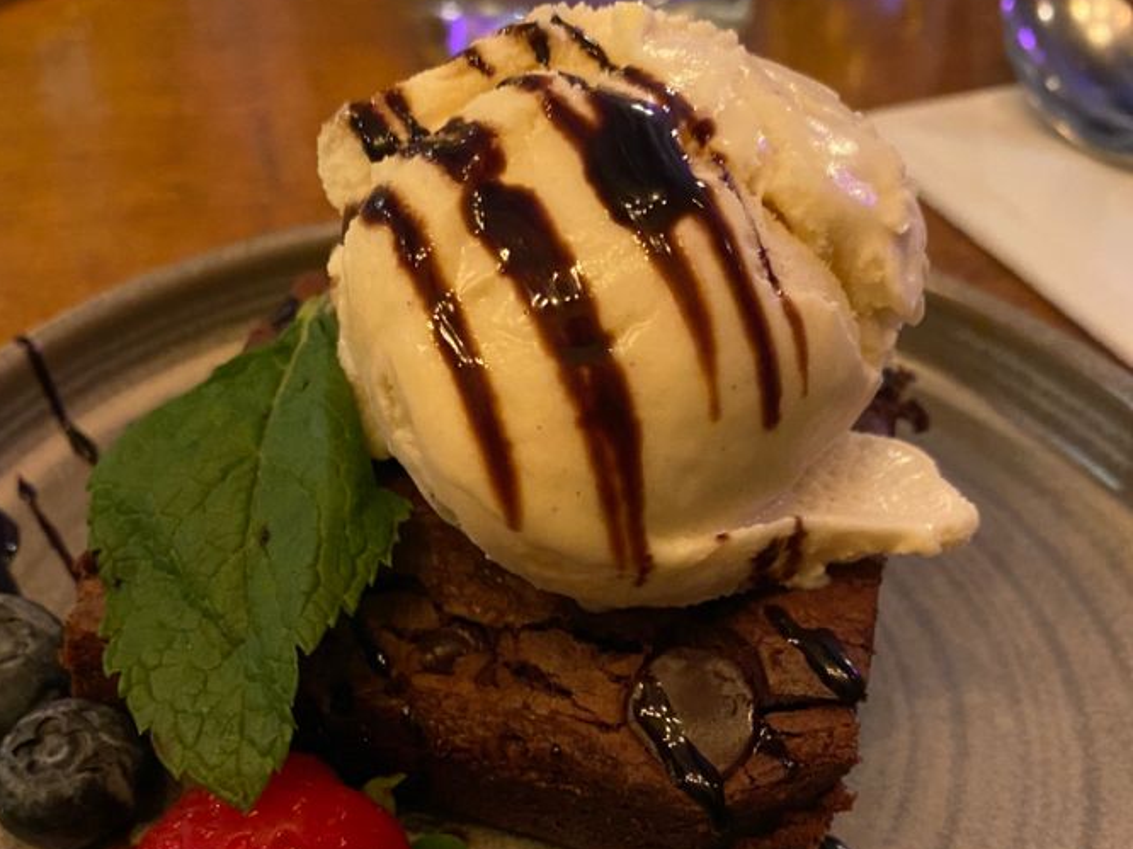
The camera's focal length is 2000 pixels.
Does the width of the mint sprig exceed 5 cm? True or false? False.
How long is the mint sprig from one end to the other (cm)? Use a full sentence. At its longest, the mint sprig measures roughly 5.0 cm.
